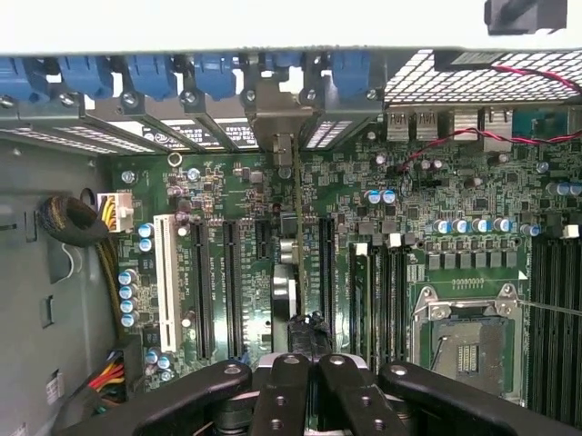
Along the viewing axis, the surface at (415, 237) lies beyond the surface at (412, 55) by 4 in.
The range from the camera to the surface at (348, 262) is 9 in.
Measured from the camera, the surface at (451, 219) is 9 in away.
The photo places the surface at (106, 216) at a depth of 8 in.
The surface at (423, 293) appears at a camera distance of 9 in.
